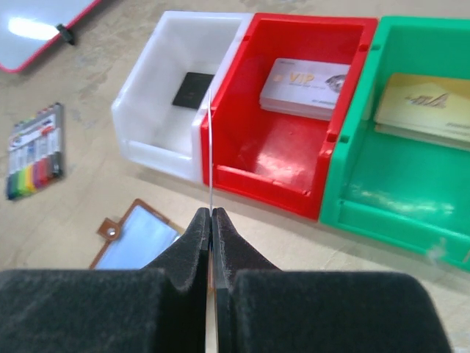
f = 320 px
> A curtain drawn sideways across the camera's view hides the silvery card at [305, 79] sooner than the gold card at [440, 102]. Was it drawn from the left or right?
left
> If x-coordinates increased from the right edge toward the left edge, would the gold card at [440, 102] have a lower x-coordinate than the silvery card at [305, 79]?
yes
